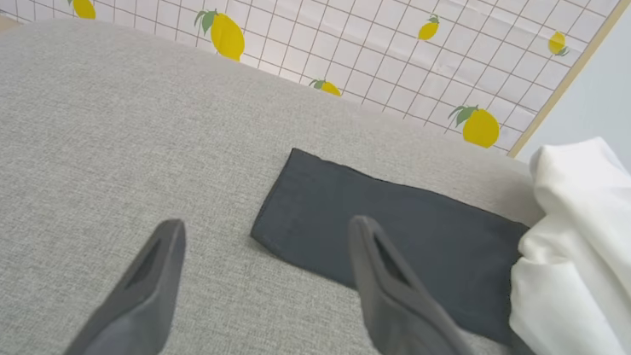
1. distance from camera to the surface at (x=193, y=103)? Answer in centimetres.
30.9cm
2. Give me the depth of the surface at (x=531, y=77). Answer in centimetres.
90.5cm
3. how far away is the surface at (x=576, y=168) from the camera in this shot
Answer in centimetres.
28.0cm
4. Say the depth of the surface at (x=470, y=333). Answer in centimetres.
22.0cm
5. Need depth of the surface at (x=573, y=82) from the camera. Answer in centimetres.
90.7cm
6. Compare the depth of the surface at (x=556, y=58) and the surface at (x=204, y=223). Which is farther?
the surface at (x=556, y=58)
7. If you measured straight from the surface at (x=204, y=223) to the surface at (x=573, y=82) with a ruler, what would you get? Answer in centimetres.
91.9cm
